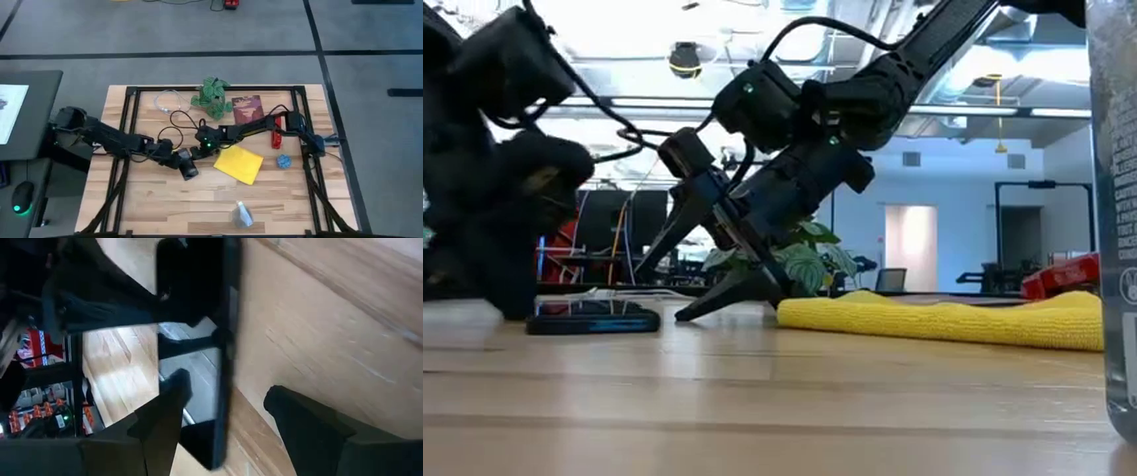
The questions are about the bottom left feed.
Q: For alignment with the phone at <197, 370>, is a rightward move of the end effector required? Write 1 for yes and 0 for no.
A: 0
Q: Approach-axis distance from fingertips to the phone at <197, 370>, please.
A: That'd be 3 centimetres.
